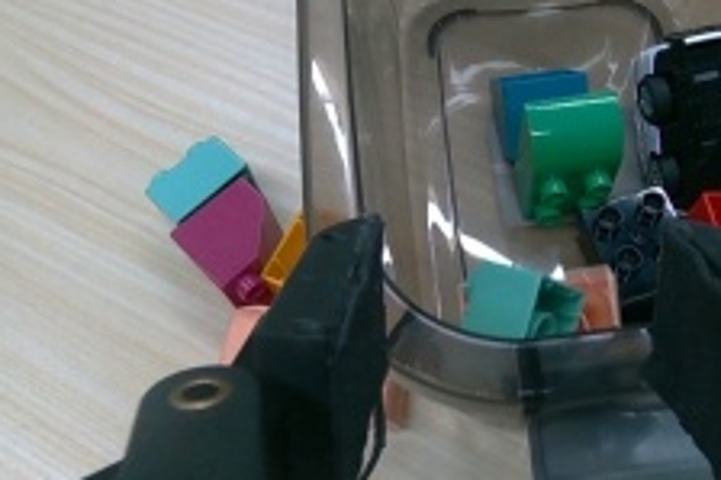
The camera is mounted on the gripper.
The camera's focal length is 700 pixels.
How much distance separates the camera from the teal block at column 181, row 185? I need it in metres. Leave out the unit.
0.24
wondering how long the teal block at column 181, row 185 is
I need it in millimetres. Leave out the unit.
30
